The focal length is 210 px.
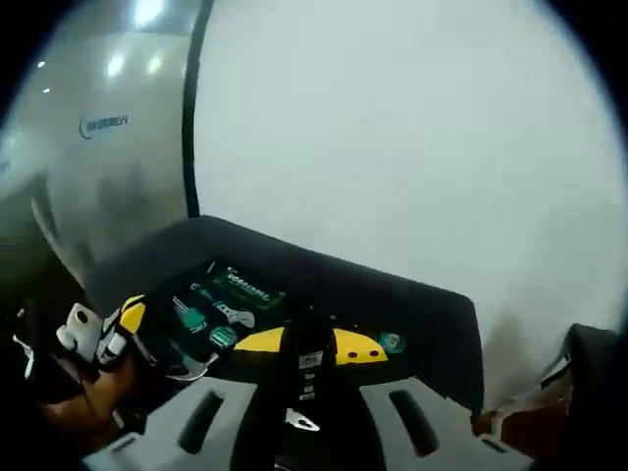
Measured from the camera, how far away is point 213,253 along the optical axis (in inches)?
24.20

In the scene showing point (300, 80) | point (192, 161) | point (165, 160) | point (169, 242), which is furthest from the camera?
point (192, 161)

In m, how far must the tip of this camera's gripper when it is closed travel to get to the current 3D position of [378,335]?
0.29

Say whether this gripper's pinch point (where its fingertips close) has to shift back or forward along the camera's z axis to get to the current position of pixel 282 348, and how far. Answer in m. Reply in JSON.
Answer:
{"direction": "back", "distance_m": 0.048}

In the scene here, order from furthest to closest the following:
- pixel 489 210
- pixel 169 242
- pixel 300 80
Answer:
pixel 169 242, pixel 300 80, pixel 489 210

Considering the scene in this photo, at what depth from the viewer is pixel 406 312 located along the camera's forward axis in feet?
1.43

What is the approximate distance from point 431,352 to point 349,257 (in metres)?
0.40

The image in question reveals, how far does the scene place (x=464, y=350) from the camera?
313mm

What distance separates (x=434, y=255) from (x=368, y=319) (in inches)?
11.33

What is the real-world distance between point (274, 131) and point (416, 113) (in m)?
0.44

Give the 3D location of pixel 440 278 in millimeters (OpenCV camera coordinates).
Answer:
(389, 131, 534)

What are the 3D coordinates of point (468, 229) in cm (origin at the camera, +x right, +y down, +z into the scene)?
(42.5, -1.6, 44.6)

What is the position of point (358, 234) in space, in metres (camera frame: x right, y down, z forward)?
(0.142, -0.003, 0.619)

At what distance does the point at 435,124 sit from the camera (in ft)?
1.31

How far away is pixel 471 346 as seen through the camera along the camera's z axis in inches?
12.60

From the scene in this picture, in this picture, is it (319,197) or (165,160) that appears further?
(165,160)

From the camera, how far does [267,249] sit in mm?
677

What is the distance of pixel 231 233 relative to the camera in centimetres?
76.7

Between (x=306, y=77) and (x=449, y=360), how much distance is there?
2.701ft

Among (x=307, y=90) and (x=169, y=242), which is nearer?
(x=307, y=90)

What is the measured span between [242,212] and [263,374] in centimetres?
82.5

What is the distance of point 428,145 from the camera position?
430 mm

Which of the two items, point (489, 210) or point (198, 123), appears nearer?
point (489, 210)

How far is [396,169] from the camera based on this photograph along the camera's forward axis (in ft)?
1.62

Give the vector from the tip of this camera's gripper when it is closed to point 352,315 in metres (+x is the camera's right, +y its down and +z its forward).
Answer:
(0.076, 0.116, 0.287)

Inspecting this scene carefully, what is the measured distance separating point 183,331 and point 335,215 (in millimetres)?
514

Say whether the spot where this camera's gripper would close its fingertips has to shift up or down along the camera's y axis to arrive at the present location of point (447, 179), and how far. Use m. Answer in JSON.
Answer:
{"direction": "up", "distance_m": 0.198}
